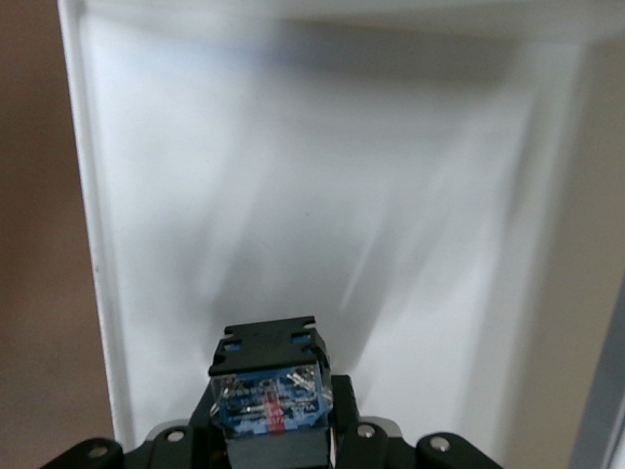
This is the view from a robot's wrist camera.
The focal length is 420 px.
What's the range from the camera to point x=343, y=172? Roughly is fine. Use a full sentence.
Point x=343, y=172 sits 12 cm from the camera.
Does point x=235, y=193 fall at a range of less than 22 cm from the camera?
Yes
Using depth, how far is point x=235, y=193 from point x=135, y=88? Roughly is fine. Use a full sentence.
Measured point to point, point x=235, y=193 and point x=135, y=88 are 5 cm apart.
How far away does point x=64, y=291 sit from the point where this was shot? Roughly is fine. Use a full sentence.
The depth of point x=64, y=291 is 35 cm.
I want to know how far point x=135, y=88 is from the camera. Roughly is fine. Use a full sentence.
The camera sees point x=135, y=88 at a depth of 14 cm.
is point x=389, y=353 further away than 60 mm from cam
Yes
